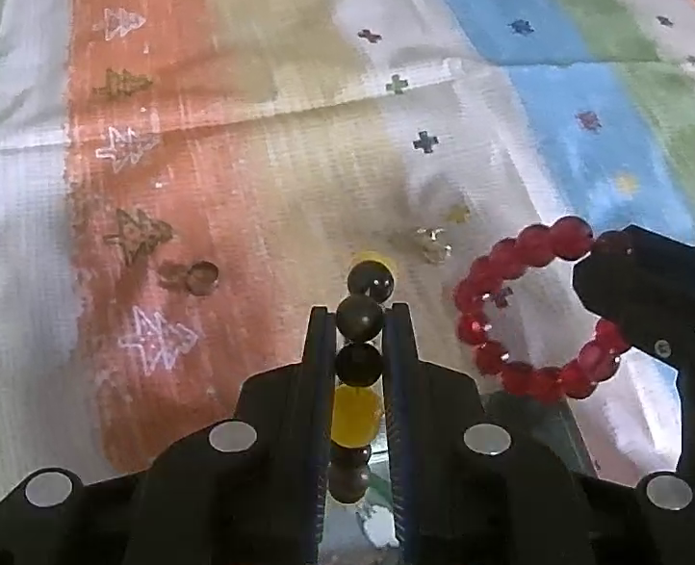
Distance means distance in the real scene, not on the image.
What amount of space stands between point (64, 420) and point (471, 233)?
255mm

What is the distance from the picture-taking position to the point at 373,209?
14.17 inches

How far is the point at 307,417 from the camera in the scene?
0.088 metres

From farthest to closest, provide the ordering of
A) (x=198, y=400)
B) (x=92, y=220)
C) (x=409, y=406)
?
(x=92, y=220), (x=198, y=400), (x=409, y=406)

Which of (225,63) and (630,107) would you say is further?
(630,107)

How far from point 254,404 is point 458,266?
268 mm

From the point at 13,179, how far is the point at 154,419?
181 mm

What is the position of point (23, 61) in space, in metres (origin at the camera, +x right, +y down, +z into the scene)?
(-0.249, -0.158, 0.379)

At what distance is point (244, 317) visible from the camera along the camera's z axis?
12.54 inches

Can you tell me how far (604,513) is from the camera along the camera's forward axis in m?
0.071

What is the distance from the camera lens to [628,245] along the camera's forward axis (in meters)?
0.158

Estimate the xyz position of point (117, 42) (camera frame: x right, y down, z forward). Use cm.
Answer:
(-17.7, -17.7, 40.0)

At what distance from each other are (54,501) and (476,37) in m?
0.464

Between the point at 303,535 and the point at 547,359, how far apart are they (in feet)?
0.891

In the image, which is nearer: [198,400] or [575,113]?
[198,400]

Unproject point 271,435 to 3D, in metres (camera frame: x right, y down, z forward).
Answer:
(-0.011, 0.023, 0.085)

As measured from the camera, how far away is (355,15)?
0.438 metres

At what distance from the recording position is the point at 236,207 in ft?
1.148

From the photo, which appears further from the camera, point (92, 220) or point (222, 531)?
point (92, 220)

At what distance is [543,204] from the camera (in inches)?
14.69

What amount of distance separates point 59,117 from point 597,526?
1.296 ft

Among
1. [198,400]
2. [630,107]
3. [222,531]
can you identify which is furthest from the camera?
[630,107]

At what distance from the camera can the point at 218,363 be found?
0.996ft
